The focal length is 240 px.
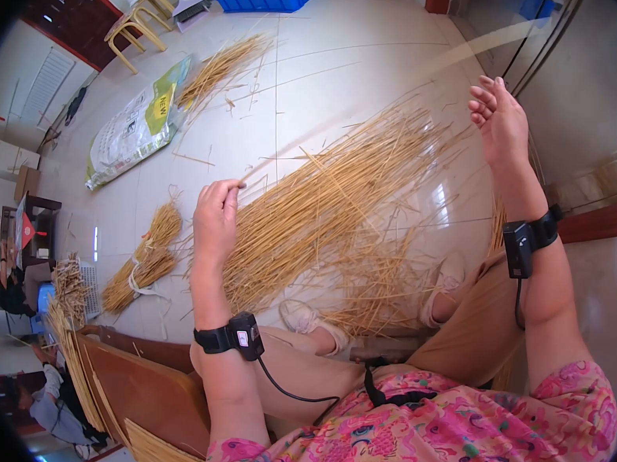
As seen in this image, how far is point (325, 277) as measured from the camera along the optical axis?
72.6 cm

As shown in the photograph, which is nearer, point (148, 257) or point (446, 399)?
point (446, 399)

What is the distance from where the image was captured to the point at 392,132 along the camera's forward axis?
716 mm

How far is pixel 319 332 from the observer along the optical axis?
0.628 m

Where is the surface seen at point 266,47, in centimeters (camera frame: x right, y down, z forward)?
(-21.2, -84.4, 87.4)

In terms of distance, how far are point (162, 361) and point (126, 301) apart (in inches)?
13.01

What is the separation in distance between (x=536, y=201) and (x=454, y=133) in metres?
0.636

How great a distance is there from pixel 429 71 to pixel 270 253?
0.929 metres

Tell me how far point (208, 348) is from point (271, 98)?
894mm

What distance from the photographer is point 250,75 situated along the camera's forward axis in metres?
0.894

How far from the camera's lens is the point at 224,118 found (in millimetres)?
897

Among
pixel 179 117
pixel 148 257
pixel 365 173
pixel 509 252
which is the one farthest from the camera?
pixel 179 117

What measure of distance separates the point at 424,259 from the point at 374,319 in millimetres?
239

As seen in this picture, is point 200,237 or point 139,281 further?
point 139,281

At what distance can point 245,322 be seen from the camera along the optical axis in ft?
0.982

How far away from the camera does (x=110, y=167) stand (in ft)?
3.142

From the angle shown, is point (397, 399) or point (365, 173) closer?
point (397, 399)

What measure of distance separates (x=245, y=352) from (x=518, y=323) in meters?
0.391

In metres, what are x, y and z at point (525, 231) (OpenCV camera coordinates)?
(0.238, 0.002, 0.187)

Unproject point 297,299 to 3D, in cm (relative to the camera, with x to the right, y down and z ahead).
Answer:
(-3.7, 21.8, 75.7)

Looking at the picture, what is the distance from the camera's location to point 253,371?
330 millimetres

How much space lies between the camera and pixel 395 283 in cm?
67.7

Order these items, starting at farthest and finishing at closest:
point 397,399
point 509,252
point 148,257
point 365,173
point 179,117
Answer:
point 179,117
point 148,257
point 365,173
point 397,399
point 509,252
